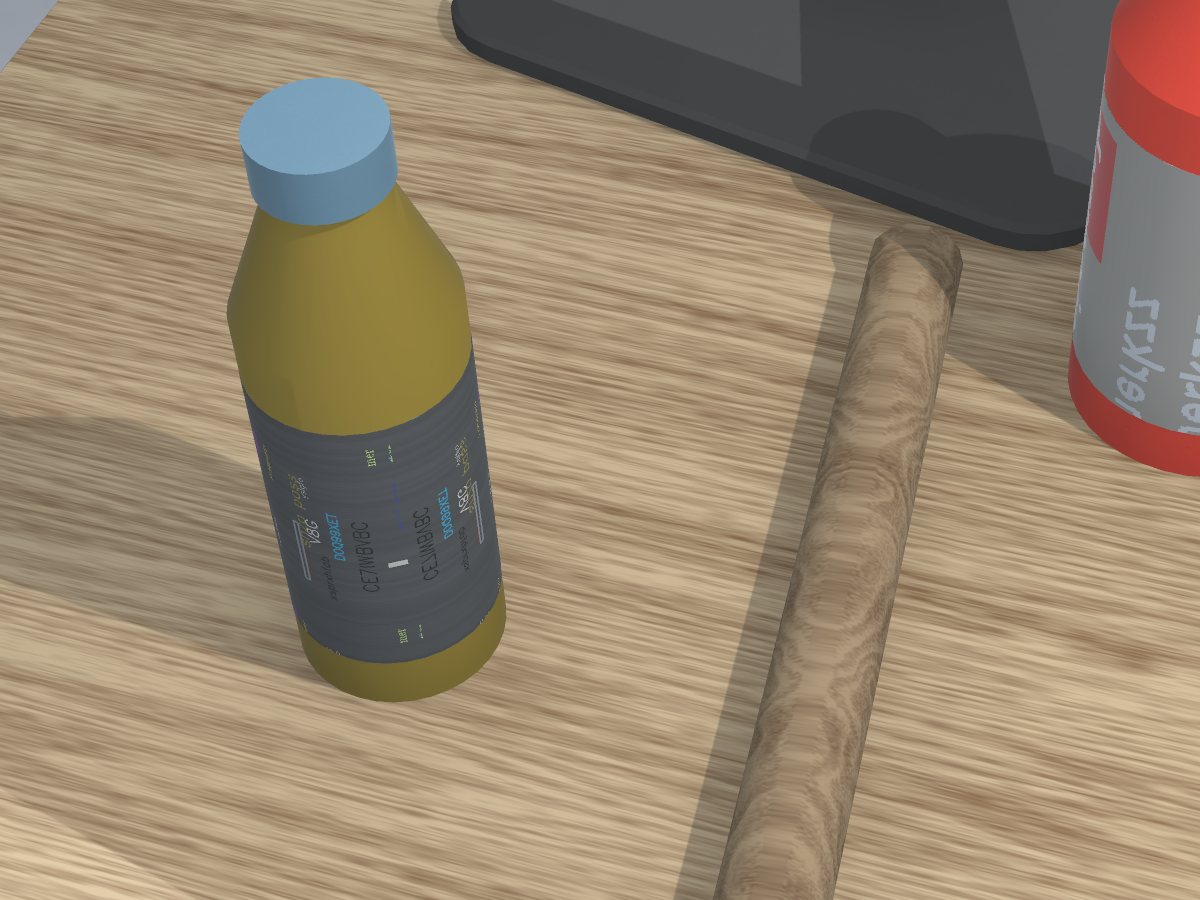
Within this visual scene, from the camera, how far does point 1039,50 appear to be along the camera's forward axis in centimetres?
70.8

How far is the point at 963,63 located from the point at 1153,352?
15.7 cm

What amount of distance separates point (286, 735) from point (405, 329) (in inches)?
4.81

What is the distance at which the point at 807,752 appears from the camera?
0.52 metres

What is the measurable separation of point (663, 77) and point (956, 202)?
101 millimetres

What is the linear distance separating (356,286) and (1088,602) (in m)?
0.20

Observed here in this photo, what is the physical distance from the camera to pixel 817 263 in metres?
0.66

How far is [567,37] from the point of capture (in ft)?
2.38

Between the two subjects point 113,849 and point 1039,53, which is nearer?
point 113,849

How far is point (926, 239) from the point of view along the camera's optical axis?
631mm

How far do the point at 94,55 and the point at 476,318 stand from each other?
0.578 feet

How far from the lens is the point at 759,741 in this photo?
1.736 feet

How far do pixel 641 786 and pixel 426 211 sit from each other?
0.21 metres

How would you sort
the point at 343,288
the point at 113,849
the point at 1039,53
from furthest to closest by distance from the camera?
the point at 1039,53, the point at 113,849, the point at 343,288

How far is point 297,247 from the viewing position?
0.48 metres

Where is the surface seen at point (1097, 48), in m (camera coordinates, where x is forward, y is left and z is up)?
(0.707, -0.147, 0.118)

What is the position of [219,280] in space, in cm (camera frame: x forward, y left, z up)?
(67.3, 10.7, 4.8)

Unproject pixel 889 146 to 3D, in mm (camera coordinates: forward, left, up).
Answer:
(681, -82, 86)

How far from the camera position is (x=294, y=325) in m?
0.49

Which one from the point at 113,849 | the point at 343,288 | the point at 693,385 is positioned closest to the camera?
the point at 343,288

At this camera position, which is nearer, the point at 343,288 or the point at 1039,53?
the point at 343,288

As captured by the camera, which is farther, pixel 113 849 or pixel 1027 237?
pixel 1027 237

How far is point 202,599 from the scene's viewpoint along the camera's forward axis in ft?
1.95
